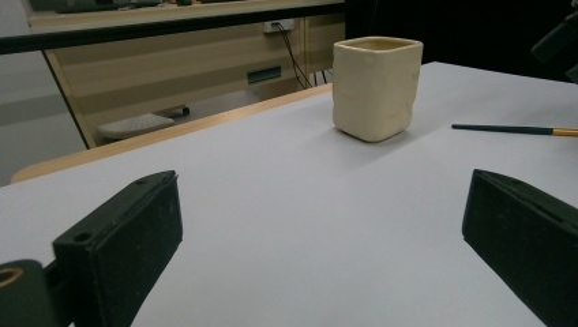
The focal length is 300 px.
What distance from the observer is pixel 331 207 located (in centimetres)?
26.0

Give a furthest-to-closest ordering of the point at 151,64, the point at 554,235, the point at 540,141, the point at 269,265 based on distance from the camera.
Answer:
the point at 151,64 > the point at 540,141 > the point at 269,265 > the point at 554,235

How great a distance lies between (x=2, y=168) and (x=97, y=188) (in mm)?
1193

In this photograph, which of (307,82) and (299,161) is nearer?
(299,161)

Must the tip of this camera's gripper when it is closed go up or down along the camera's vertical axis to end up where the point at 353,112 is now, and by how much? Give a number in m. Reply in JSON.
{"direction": "up", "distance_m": 0.068}

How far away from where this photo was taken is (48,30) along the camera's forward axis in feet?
3.355

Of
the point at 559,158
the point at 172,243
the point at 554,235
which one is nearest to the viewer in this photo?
the point at 554,235

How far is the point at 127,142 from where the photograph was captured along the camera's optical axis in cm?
44.7

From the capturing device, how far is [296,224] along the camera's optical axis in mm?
244

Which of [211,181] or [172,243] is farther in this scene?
[211,181]

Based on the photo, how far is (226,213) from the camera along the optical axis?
0.262 meters

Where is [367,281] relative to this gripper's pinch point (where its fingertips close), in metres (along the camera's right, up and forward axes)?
(0.042, -0.070, 0.080)

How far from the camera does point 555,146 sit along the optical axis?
32.7 cm

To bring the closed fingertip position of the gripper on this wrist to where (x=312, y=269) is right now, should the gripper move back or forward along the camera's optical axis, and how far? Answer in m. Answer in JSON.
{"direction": "forward", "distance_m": 0.091}

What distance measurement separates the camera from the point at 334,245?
0.222m

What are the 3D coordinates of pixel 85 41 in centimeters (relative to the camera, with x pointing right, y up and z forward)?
(-60.7, 36.3, 87.1)

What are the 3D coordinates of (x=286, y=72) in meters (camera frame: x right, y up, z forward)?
(-0.014, 0.512, 1.666)

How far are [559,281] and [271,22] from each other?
160.5 cm

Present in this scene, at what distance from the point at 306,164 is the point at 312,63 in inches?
59.62

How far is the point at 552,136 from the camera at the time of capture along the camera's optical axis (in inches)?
13.68

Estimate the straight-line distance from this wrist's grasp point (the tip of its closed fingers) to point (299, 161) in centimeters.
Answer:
21.9

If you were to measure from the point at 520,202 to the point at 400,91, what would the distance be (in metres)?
0.283

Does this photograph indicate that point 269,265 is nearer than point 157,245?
No

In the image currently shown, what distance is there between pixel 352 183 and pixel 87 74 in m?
1.283

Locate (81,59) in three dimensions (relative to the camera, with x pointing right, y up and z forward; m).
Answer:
(-0.805, 0.404, 1.133)

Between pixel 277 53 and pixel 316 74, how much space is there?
0.358 meters

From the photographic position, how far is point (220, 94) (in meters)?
1.522
